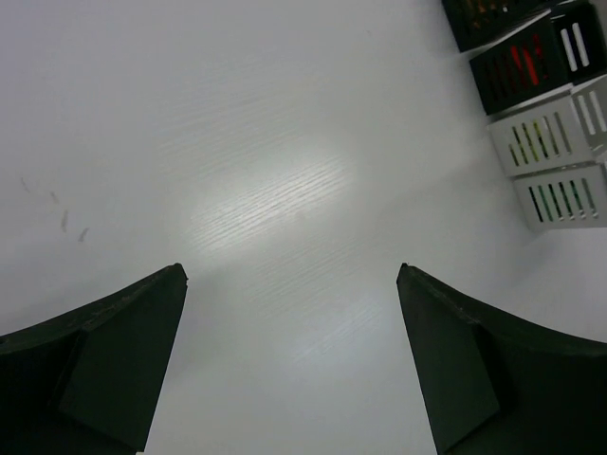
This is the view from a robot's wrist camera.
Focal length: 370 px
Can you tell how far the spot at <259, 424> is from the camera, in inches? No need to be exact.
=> About 14 inches.
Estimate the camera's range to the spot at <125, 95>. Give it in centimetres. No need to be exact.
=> About 32 centimetres.
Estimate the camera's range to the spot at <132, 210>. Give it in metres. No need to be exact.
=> About 0.32 metres.
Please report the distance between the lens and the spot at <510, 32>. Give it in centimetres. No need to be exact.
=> About 46 centimetres.
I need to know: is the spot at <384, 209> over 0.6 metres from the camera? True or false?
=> False.
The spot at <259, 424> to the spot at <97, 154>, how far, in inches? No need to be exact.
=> About 11 inches.
